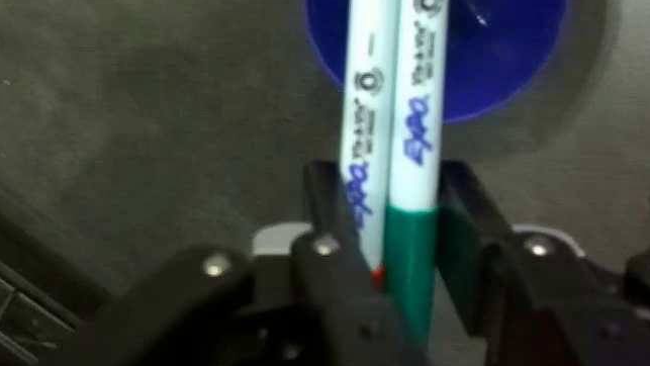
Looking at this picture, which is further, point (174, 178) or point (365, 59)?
point (174, 178)

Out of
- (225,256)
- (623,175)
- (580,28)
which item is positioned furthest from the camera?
(623,175)

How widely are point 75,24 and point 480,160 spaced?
0.20 meters

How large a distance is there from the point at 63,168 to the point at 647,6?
281 mm

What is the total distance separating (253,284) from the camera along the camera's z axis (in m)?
0.12

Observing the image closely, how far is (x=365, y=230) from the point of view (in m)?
0.16

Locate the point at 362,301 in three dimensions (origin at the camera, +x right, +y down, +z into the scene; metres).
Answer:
(0.005, 0.016, 0.106)

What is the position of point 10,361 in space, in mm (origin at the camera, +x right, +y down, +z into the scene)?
(-150, 85, 347)

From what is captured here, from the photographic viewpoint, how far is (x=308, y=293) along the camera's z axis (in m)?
0.11

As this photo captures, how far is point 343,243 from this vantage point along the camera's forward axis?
13.2cm

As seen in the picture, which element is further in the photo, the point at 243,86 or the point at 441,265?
the point at 243,86

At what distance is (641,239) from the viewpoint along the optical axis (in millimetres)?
352

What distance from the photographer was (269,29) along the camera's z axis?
33.5 centimetres

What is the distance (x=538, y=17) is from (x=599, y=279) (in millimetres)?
138

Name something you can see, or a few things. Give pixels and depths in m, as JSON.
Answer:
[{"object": "blue cup", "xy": [511, 52], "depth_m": 0.249}]

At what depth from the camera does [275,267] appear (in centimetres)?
12.7

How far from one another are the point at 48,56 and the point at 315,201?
254 mm

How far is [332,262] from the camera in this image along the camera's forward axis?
0.403 ft
